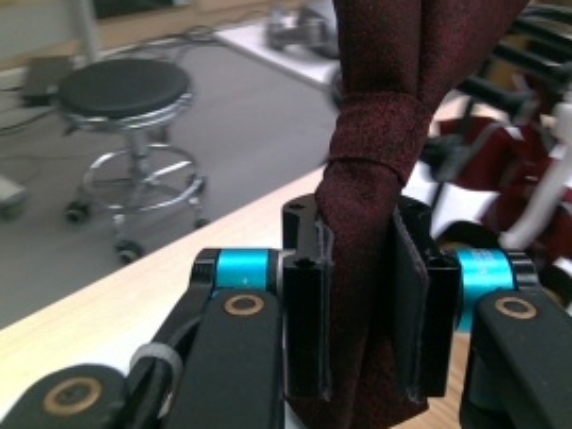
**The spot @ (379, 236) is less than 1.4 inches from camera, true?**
No

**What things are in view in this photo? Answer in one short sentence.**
A black and blue gripper, a dark red knotted cloth, a round wheeled stool and a light wooden tabletop are in view.

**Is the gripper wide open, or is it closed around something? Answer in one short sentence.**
The gripper is closed around something.

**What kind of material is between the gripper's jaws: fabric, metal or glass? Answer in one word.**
Fabric

